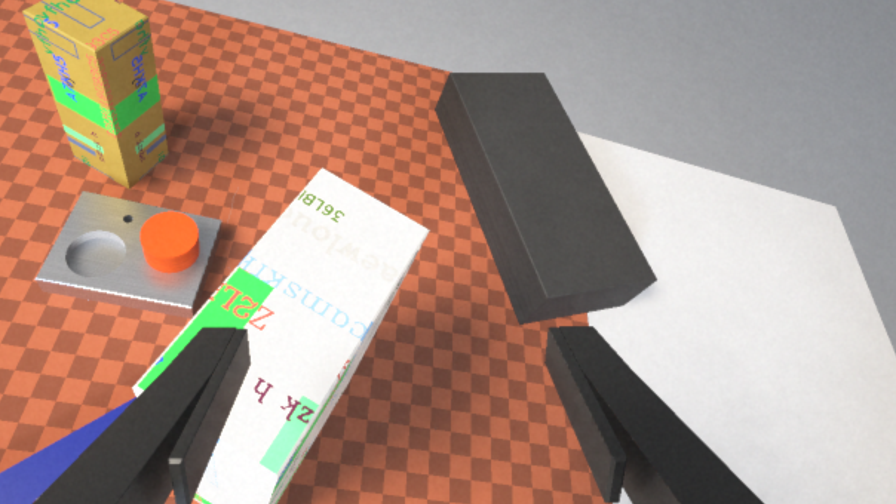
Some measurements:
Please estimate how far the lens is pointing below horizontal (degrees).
54

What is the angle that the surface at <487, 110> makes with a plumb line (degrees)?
90

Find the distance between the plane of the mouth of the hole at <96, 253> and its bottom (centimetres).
0.8

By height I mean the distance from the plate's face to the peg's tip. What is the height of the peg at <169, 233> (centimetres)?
1.9

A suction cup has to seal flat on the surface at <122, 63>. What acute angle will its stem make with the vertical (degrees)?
90

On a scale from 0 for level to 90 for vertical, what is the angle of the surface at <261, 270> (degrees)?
0

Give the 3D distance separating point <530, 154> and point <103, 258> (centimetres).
30.4

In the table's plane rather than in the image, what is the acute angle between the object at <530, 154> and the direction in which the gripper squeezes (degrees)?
75

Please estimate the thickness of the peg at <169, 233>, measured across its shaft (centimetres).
3.2

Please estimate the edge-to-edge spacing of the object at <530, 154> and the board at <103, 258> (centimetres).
19.1

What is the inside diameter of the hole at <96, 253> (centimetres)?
3.2

